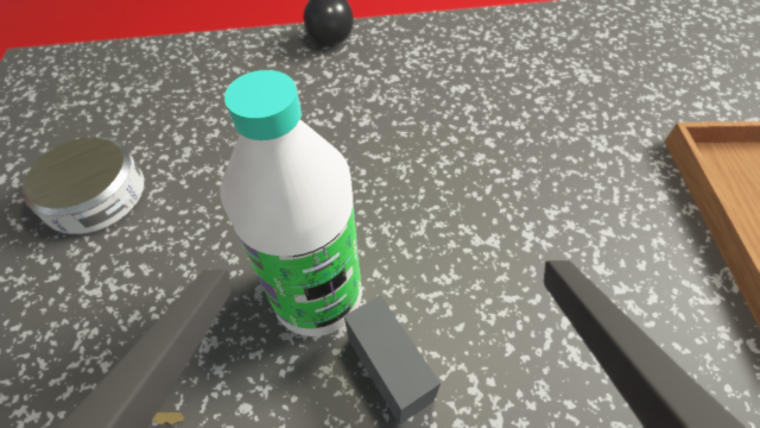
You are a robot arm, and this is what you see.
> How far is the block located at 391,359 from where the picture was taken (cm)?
~27.8 centimeters
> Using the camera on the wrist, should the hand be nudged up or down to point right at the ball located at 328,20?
up
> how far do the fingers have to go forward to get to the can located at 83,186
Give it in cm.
~25.2 centimeters
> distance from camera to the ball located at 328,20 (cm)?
~48.8 centimeters
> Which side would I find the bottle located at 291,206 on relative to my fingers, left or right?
left
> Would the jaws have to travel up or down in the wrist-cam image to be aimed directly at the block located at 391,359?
down
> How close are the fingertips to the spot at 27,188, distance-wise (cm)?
~38.3 centimeters
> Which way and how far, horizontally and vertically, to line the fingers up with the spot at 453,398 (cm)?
right by 4.7 centimeters; down by 16.4 centimeters
